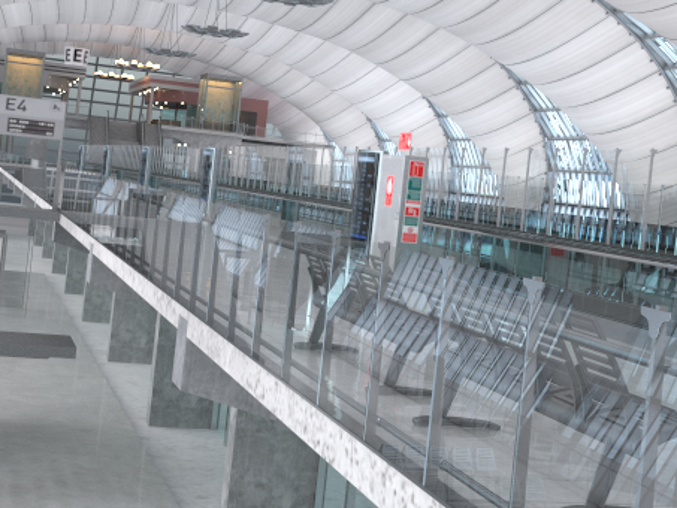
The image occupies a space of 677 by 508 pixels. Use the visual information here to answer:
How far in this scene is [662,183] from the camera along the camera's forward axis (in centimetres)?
1661

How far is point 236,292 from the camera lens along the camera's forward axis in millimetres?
10574

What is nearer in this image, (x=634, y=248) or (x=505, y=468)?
(x=505, y=468)

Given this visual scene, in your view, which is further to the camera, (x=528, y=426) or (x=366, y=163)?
(x=366, y=163)

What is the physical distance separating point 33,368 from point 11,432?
925 centimetres

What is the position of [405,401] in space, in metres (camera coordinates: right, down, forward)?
(0.33, 0.71, 6.48)

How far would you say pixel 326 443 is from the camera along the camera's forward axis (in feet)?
25.6

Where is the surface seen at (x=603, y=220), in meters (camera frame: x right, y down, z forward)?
(3.62, -0.46, 18.09)

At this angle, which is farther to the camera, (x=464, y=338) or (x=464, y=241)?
(x=464, y=241)

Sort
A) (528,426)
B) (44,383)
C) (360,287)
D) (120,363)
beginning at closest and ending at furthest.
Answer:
(528,426)
(360,287)
(44,383)
(120,363)

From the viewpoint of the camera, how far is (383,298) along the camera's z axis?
6.95 metres

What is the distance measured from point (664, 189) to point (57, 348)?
39.2 ft

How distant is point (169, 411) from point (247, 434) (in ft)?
33.1

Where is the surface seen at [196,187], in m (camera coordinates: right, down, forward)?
(-4.40, -2.07, 41.18)

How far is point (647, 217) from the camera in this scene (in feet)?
55.5

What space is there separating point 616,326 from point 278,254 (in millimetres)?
5017

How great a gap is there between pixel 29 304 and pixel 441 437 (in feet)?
167

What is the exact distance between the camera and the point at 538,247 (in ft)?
53.8

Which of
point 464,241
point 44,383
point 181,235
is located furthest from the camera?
point 44,383

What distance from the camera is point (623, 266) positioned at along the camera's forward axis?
1427cm

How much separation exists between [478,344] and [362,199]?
45.7 ft

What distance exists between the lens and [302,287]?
858 cm

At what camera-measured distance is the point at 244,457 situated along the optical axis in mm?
23334
